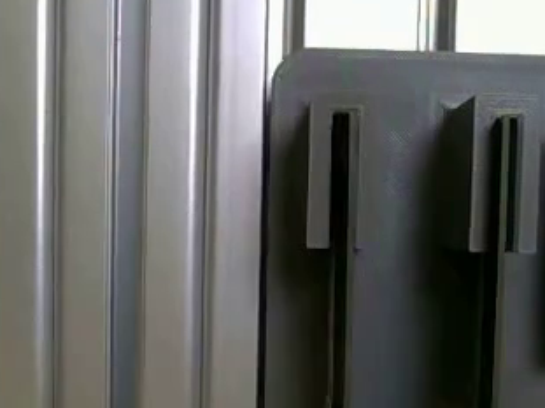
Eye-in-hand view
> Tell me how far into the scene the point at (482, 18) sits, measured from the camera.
186 millimetres
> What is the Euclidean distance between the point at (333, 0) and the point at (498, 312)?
92 millimetres
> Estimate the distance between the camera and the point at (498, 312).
151 millimetres
